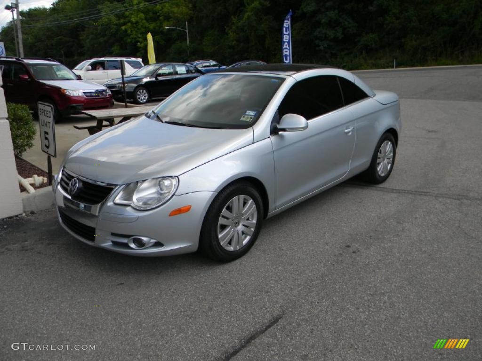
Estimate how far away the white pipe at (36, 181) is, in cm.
569.1
